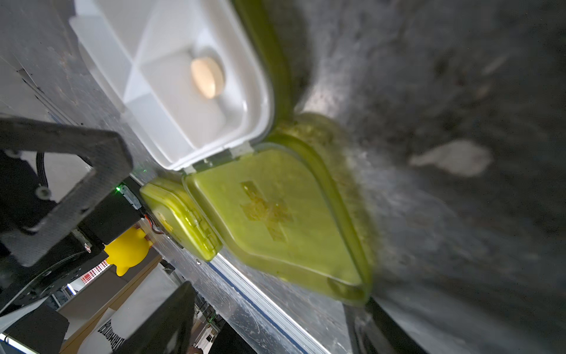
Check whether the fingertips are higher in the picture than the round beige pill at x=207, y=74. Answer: no
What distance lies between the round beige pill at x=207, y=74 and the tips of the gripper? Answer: about 8.9 centimeters
